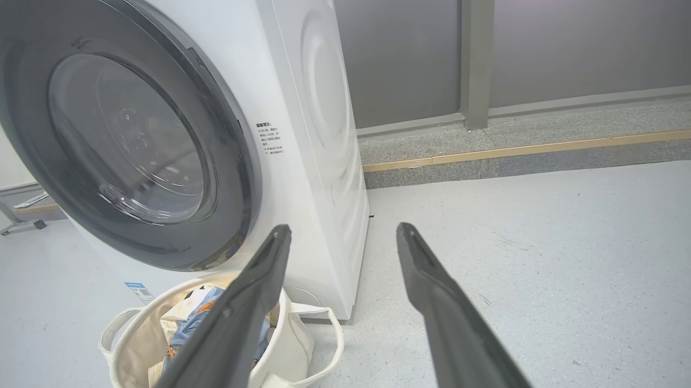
<question>Give me the range from the camera to the spot at column 386, row 76.
a: 585 cm b: 1279 cm c: 122 cm d: 267 cm</question>
<answer>c</answer>
<question>Give me the range from the camera to the spot at column 356, row 117.
a: 262 cm b: 131 cm</question>
<answer>b</answer>
<question>Give me the range from the camera to the spot at column 404, row 44.
a: 115 cm b: 55 cm c: 79 cm</question>
<answer>a</answer>
<question>Give me the range from the camera to the spot at column 479, row 300.
a: 60 cm b: 34 cm c: 108 cm</question>
<answer>a</answer>
